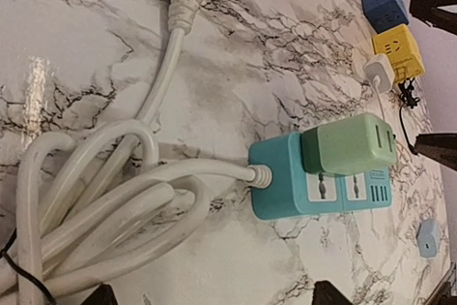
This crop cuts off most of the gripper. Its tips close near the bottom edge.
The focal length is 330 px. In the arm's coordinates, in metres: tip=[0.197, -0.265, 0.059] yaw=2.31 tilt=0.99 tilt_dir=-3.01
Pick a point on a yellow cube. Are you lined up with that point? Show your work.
Yellow cube: at (395, 43)
Going straight down, the gripper lands at: (136, 282)
Offset right in the image ≈ 0.359 m
Offset up in the image ≈ 0.266 m
Image right, in the arm's axes = (cos(yaw), sin(yaw)) = (cos(2.31), sin(2.31)) = (-0.674, 0.739)
Image up, in the arm's axes = (-sin(yaw), cos(yaw)) = (-0.739, -0.674)
Move = offset right × image right + offset up × image up = 0.359 × (-0.674, 0.739) + 0.266 × (-0.739, -0.674) = (-0.439, 0.086) m
Goal = tip + move = (0.197, -0.265) + (-0.439, 0.086) = (-0.242, -0.179) m
Length of the move = √((-0.439)² + 0.086²) = 0.447 m
Lined up (within 0.02 m)? 0.447 ≥ 0.02, so no
